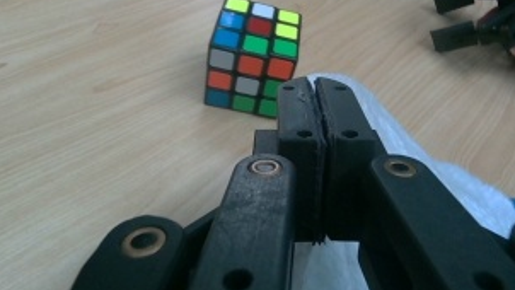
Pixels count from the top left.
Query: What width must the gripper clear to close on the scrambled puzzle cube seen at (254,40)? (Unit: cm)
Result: 5.2 centimeters
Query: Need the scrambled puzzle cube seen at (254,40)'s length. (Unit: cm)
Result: 7.5 centimeters
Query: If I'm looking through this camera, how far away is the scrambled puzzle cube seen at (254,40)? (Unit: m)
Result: 0.235 meters
